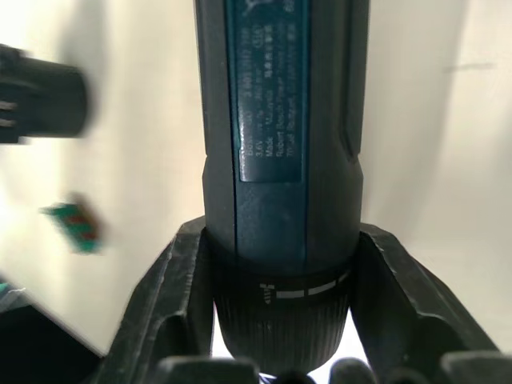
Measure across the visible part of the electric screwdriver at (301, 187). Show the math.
Actual size ≈ 3.5 cm
Endpoints: (203, 187), (362, 187)
Apparent size = 362 - 203 = 159 px
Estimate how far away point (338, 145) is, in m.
0.062
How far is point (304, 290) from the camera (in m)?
0.069
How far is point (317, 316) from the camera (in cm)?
7.3
